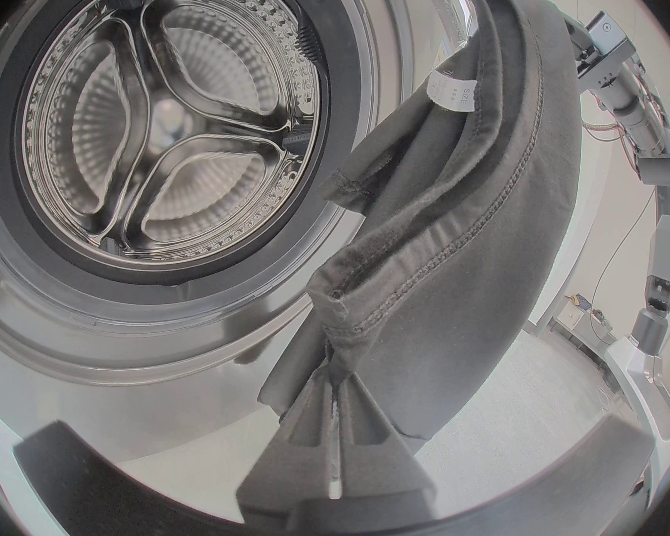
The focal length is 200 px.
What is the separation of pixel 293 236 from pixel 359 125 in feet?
0.44

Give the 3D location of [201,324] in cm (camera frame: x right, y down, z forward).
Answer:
(-12.0, 5.2, 15.8)

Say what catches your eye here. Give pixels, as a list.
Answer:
- garment (454, 222)

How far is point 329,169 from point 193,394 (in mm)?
308

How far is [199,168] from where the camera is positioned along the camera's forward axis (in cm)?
31.6

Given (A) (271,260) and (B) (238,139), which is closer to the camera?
(A) (271,260)

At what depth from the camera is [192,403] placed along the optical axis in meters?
0.19

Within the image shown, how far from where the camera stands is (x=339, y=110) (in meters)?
0.17

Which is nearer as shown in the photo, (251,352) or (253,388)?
(251,352)

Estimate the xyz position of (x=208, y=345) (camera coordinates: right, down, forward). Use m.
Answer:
(-0.126, 0.079, 0.173)

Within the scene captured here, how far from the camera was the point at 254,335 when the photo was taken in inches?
8.50

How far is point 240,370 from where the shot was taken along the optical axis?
8.90 inches

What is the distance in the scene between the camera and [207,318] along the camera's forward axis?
161mm

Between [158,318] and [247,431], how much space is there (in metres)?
0.33

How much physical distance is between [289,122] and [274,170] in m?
0.12

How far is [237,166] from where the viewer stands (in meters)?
0.37

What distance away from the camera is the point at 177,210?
1.074 feet

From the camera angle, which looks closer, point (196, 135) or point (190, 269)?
point (190, 269)
